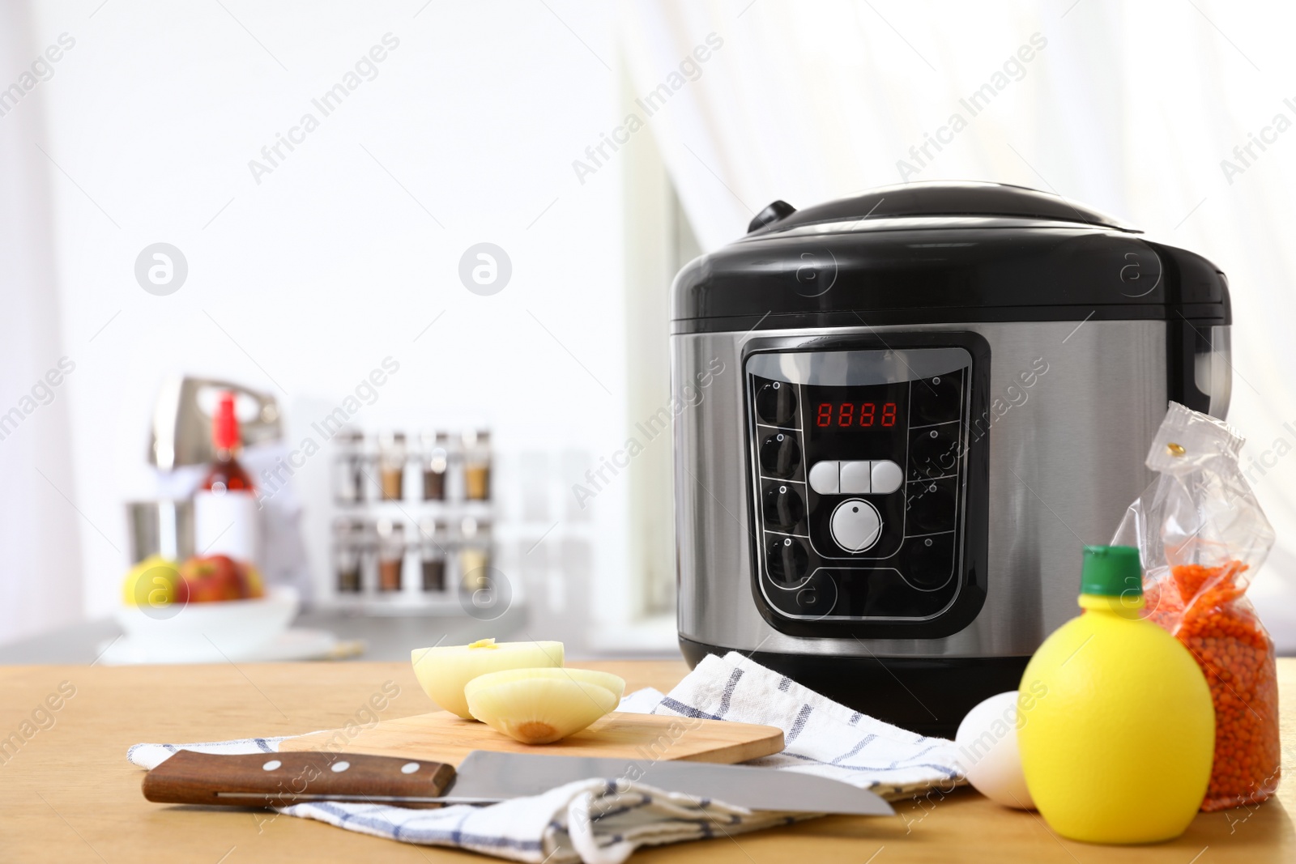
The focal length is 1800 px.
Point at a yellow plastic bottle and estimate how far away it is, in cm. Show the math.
Location: (1116, 715)
Edge pixels: (1106, 546), (1124, 842)
Span in pixels = √((1124 − 1106)² + (842 − 546)²) = 297 px
Actual span ≈ 11.6 cm
Depth = focal length × actual span / span in pixels = 1800 × 11.6 / 297 = 70.3 cm
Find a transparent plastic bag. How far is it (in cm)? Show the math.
Location: (1209, 589)
Edge pixels: (1174, 403), (1252, 799)
Span in pixels = √((1252 − 1174)² + (799 − 403)²) = 404 px
Actual span ≈ 17.1 cm
Depth = focal length × actual span / span in pixels = 1800 × 17.1 / 404 = 76.2 cm
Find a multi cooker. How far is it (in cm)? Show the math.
Location: (919, 432)
Edge pixels: (686, 657), (1137, 229)
Span in pixels = √((1137 − 686)² + (657 − 229)²) = 622 px
Actual span ≈ 30.4 cm
Depth = focal length × actual span / span in pixels = 1800 × 30.4 / 622 = 88.0 cm
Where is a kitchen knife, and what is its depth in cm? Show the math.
Location: (481, 781)
Edge pixels: (149, 776), (885, 802)
Span in pixels = √((885 − 149)² + (802 − 776)²) = 736 px
Actual span ≈ 31.1 cm
Depth = focal length × actual span / span in pixels = 1800 × 31.1 / 736 = 76.1 cm
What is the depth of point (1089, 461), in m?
0.878
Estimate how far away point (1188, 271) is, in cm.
89.7
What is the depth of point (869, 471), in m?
0.879
